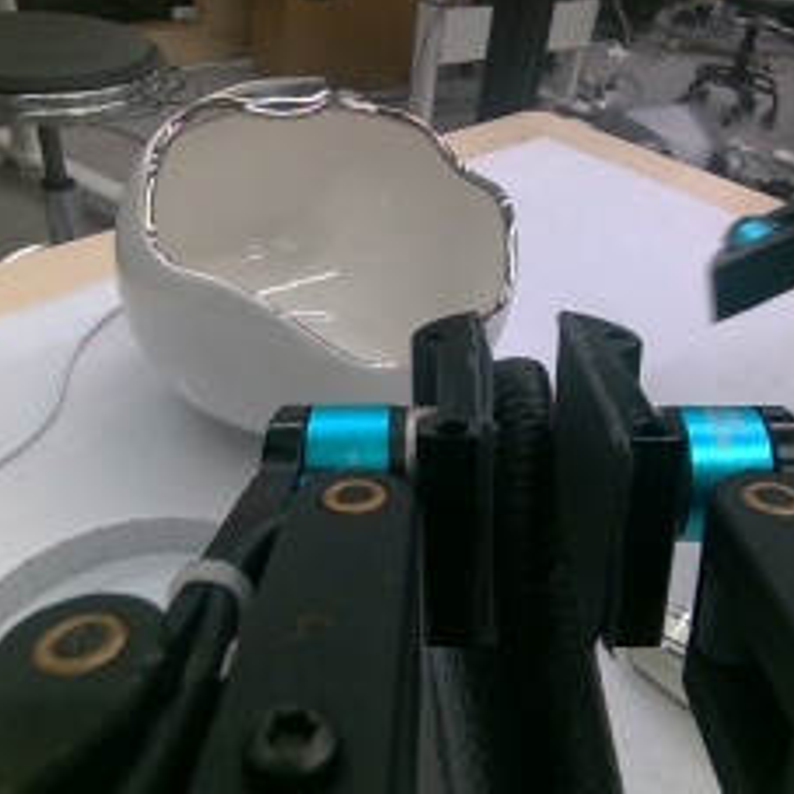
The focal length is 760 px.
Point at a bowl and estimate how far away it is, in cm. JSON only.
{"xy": [313, 232], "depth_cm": 31.4}
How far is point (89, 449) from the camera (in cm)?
25.6
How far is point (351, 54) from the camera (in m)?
2.553
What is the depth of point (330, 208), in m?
0.311
